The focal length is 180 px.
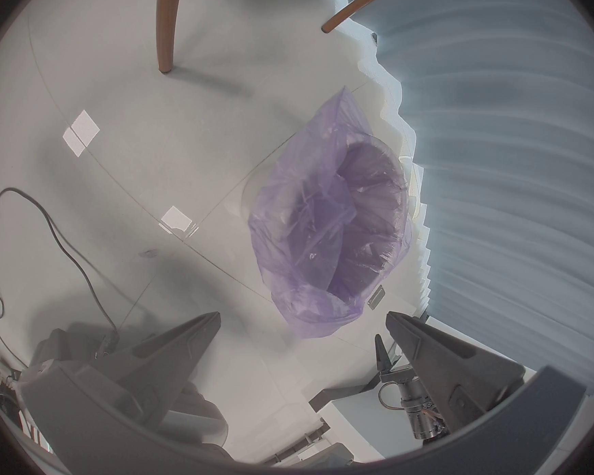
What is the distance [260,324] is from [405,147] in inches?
33.14

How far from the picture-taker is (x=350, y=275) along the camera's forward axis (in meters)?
0.261

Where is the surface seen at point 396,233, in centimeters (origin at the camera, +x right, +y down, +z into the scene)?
(15.8, -0.5, 25.9)

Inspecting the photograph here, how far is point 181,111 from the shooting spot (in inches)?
9.41

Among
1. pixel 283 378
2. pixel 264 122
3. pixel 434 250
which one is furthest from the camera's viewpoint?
pixel 434 250

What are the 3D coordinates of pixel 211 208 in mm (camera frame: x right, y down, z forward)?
(-172, -57, 331)

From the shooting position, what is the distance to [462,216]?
24.27 inches

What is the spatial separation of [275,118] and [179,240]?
323 mm

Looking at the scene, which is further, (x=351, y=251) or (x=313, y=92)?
(x=313, y=92)

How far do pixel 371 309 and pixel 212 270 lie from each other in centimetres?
82.1

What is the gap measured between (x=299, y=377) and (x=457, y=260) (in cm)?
107.0

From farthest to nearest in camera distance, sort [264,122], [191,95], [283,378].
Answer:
1. [283,378]
2. [264,122]
3. [191,95]

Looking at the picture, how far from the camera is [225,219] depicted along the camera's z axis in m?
0.354

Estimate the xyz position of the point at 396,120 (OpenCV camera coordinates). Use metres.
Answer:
(0.381, -0.444, 0.534)

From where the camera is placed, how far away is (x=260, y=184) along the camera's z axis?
1.208 ft

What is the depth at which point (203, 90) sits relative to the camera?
9.55 inches

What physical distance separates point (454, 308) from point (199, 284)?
175.6 centimetres

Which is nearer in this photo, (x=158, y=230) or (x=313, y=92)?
(x=158, y=230)

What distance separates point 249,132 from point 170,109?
160 millimetres

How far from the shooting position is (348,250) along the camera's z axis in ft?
0.909

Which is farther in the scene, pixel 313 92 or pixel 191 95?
pixel 313 92

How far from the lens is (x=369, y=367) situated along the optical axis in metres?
1.263

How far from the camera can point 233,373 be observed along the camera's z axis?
0.498 meters
